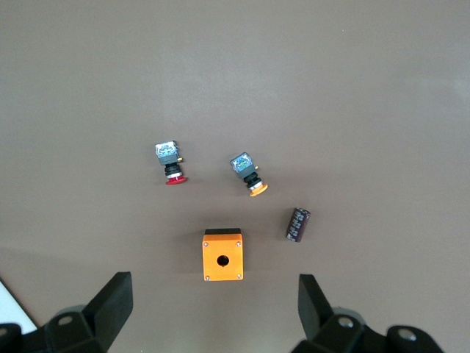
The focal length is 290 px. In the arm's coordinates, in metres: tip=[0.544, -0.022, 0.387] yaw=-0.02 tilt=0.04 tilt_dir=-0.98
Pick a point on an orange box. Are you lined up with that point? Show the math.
Orange box: pixel (222, 244)
Where the gripper would land: (225, 179)
Error right in the image ≈ -0.005 m
Error up in the image ≈ -0.110 m
Image right, in the arm's axes = (cos(yaw), sin(yaw)) = (cos(-0.02), sin(-0.02)) = (1.000, -0.020)
Image up, in the arm's axes = (-sin(yaw), cos(yaw)) = (0.020, 1.000)
Move = error right * image right + error up * image up = -0.005 * (1.000, -0.020) + (-0.110) * (0.020, 1.000) = (-0.007, -0.110) m
New position = tip + move = (0.544, -0.022) + (-0.007, -0.110) = (0.537, -0.132) m
Distance to move = sqrt((-0.007)^2 + (-0.110)^2) = 0.110 m
Lined up (within 0.02 m)? 0.110 >= 0.02, so no
